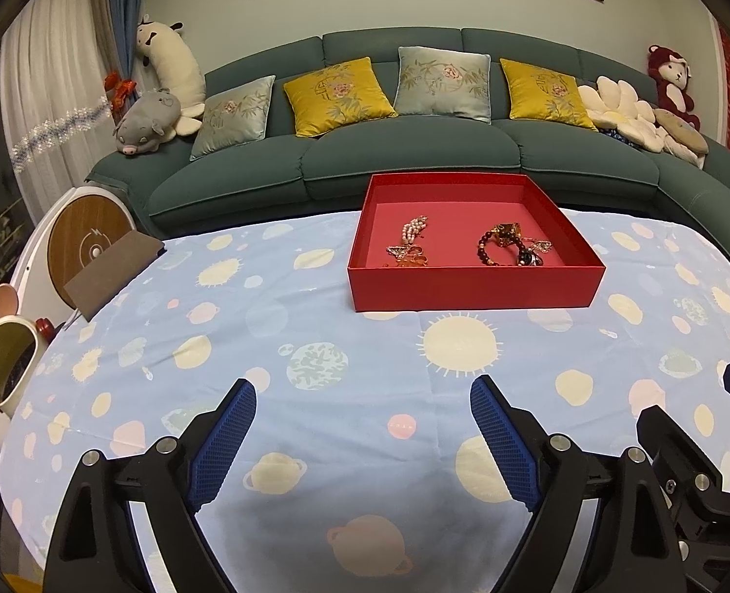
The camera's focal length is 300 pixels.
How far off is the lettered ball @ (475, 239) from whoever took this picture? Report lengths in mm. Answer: Not in view.
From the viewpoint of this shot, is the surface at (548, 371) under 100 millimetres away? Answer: No.
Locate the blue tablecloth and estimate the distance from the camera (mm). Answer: (313, 315), 286 millimetres
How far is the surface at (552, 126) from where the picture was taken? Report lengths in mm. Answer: 869
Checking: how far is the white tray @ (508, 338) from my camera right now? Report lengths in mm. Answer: Not visible.
